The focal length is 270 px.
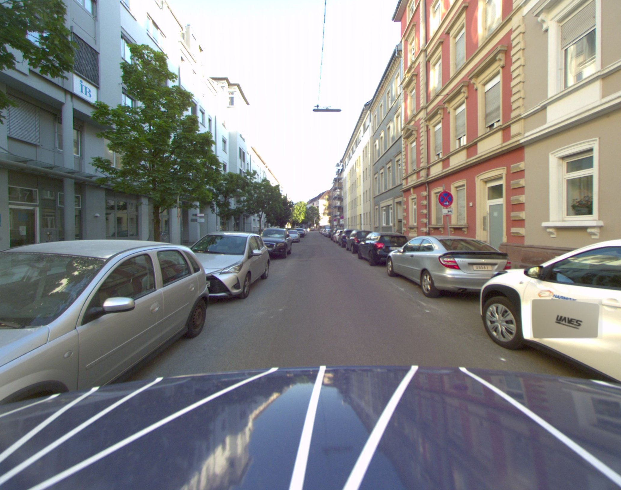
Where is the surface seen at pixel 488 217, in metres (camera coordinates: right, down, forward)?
(7.15, -1.09, 10.46)

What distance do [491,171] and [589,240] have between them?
4.47m

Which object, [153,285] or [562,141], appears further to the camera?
[562,141]

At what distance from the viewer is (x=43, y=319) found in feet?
7.30

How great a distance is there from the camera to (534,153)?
25.7 ft

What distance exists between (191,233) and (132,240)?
9119 millimetres

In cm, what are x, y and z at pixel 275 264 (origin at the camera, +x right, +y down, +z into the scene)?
(-165, 94, 1351)

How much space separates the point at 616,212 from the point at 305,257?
12.5 meters

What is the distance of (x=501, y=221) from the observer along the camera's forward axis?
9797mm

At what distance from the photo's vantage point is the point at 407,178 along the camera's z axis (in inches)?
724

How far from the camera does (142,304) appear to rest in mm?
3027

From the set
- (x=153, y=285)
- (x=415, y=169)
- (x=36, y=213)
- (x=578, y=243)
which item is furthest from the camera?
(x=415, y=169)

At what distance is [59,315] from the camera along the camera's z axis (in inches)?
89.6

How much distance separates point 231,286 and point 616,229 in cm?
864

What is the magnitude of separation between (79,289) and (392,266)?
7493 millimetres

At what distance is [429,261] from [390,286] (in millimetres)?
2048

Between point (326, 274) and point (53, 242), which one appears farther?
point (53, 242)

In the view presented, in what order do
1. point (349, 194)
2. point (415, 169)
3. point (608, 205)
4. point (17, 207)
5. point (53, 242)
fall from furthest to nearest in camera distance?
point (349, 194), point (415, 169), point (53, 242), point (17, 207), point (608, 205)

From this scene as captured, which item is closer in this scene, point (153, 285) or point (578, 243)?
point (153, 285)

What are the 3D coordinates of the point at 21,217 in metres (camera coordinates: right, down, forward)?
(-11.80, -1.16, 11.72)

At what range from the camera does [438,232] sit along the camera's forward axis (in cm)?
1447

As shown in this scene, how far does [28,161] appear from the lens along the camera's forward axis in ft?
32.8

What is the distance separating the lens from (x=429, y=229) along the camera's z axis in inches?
612
